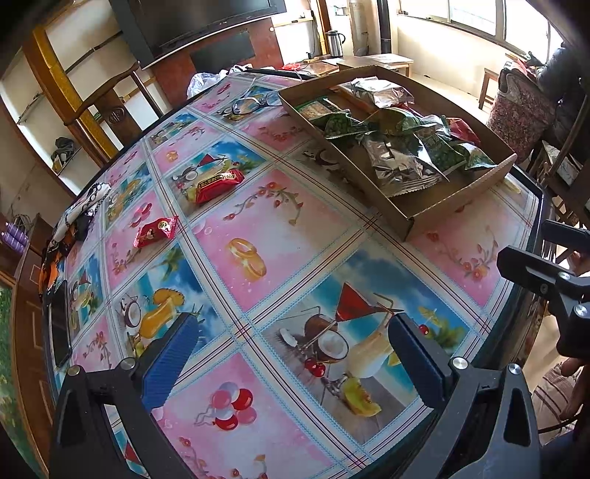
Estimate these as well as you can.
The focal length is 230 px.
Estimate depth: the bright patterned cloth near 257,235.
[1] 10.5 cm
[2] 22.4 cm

2

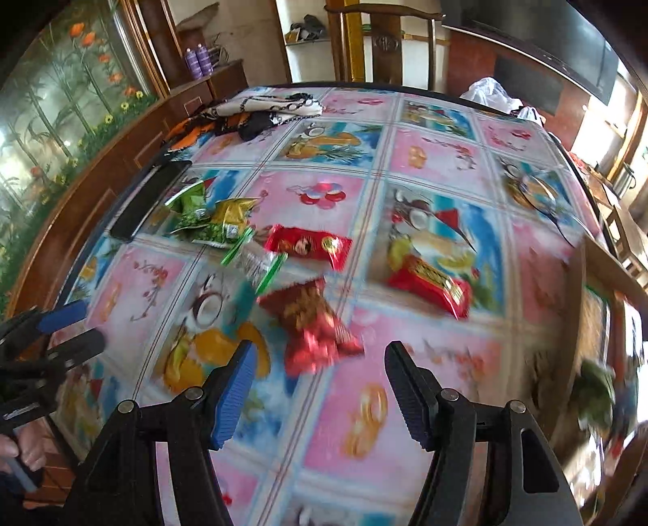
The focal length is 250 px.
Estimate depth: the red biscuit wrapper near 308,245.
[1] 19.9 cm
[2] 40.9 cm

1

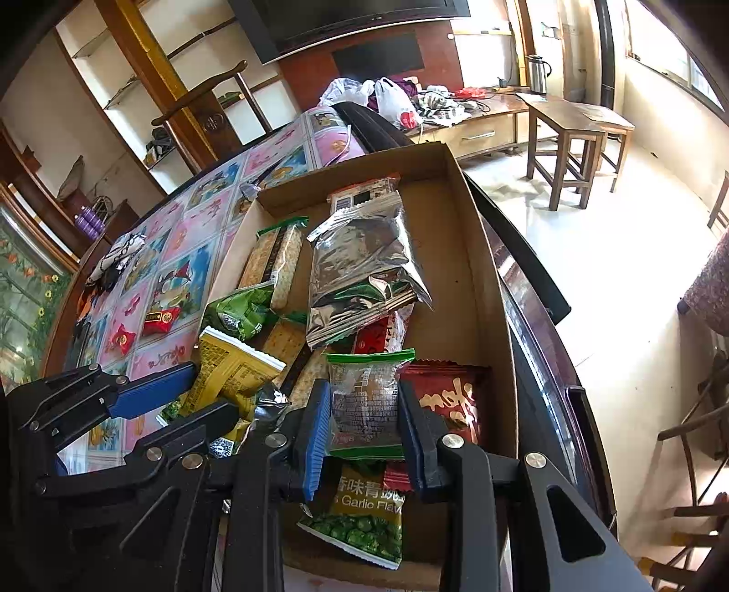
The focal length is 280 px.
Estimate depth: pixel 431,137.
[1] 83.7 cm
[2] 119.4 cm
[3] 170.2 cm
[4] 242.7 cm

2

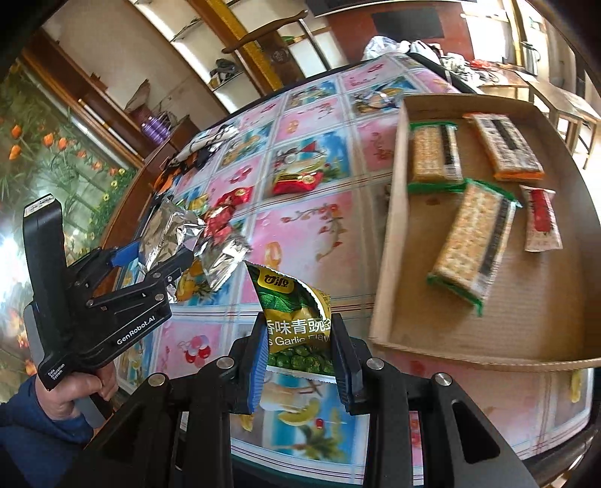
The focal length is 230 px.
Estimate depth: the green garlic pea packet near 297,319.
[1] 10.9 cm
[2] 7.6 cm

1

